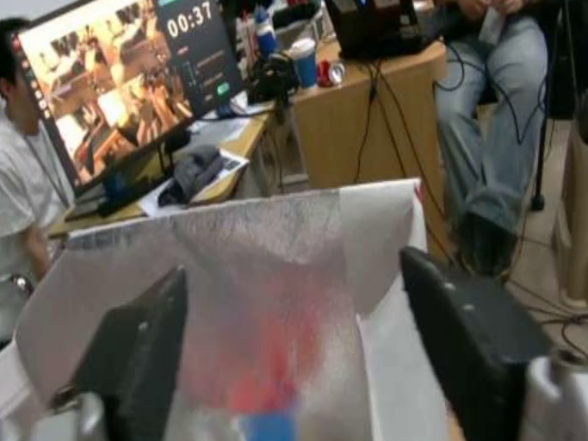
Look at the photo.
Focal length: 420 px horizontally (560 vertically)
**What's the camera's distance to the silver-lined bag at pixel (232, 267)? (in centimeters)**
The silver-lined bag at pixel (232, 267) sits about 31.8 cm away.

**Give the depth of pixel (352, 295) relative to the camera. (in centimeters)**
Approximately 29.2 cm.

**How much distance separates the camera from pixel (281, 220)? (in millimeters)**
Estimated at 298 mm.

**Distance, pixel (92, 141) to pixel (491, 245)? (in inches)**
Looks like 57.4 in.

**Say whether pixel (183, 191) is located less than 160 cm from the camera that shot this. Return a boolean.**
True

